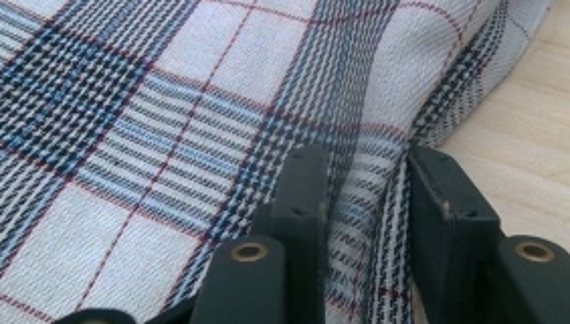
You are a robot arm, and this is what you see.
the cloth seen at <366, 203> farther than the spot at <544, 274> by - 0.9 inches
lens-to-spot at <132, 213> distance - 3.9 inches
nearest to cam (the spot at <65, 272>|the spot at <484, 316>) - the spot at <484, 316>
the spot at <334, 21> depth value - 4.0 inches
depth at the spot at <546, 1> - 4.5 inches
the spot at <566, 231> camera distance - 4.0 inches
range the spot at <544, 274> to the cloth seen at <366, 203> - 1.2 inches
